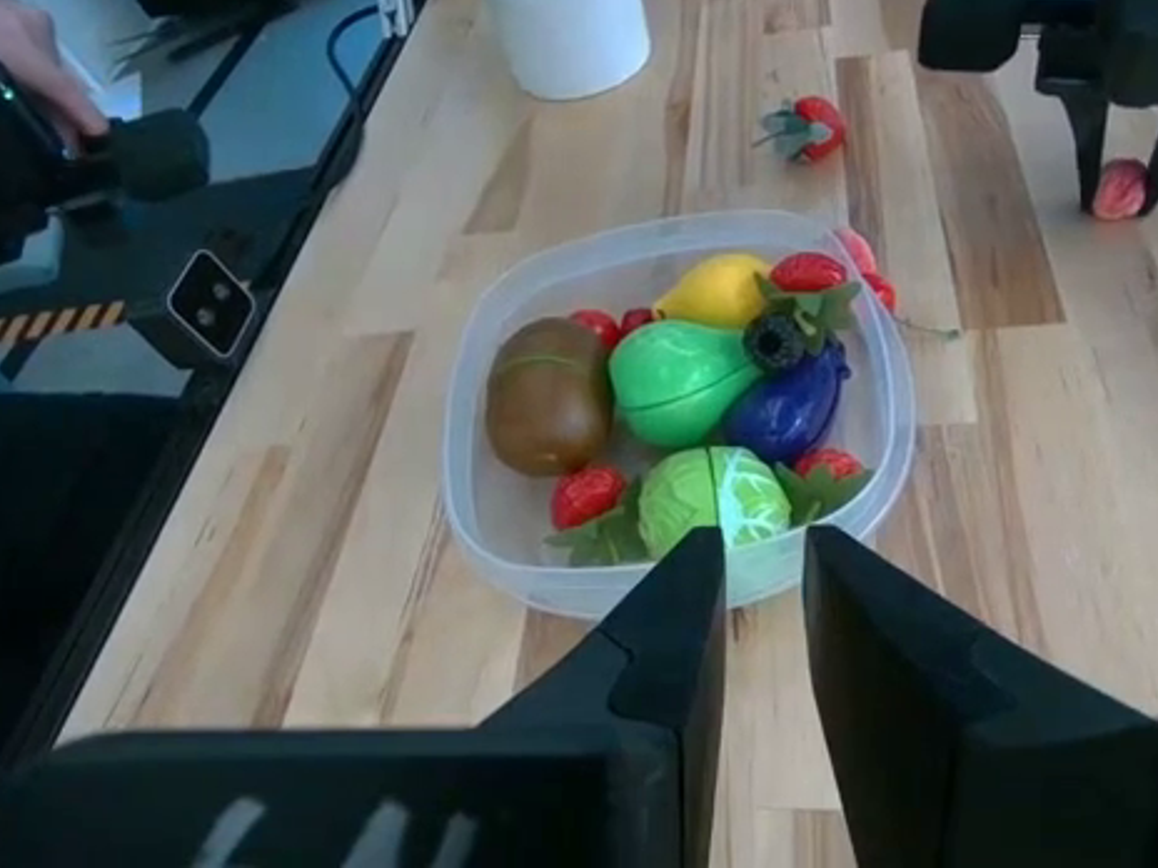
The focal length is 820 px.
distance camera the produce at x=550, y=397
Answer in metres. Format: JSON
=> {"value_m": 0.304}
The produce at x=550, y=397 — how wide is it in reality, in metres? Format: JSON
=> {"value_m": 0.047}
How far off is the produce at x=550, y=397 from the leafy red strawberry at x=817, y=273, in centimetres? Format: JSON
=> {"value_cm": 11.0}
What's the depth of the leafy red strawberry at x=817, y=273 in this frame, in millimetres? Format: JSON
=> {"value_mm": 306}
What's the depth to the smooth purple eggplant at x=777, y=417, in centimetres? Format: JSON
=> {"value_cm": 28.3}
